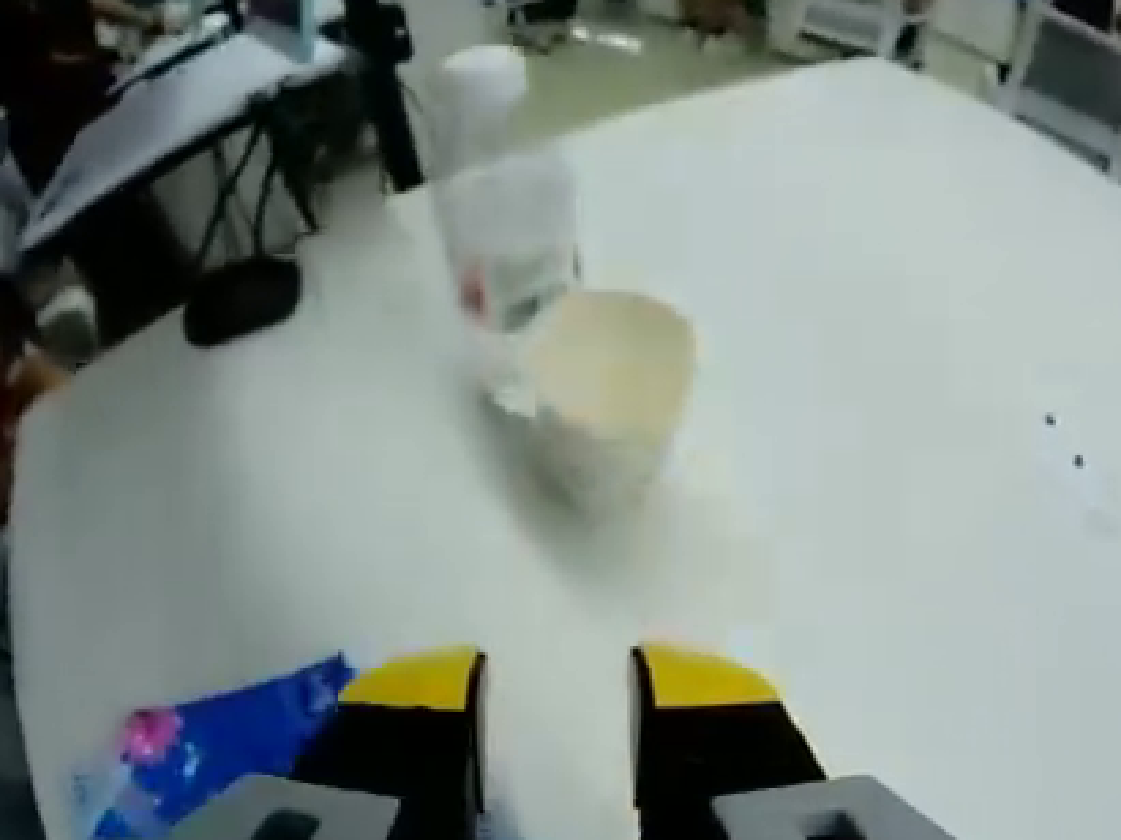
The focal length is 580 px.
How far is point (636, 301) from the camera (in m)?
0.226
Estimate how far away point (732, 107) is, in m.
0.532
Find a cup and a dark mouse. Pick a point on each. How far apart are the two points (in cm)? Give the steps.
Cup: at (606, 364), depth ≈ 20.8 cm
Dark mouse: at (235, 298), depth ≈ 36.1 cm
Gap in the image plane ≈ 24.2 cm
Depth gap = 36.1 - 20.8 = 15.3 cm
Straight-line distance = √(gap in the image plane² + depth gap²) = √(24.2² + 15.3²) = 28.6 cm
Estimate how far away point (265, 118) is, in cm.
32.7
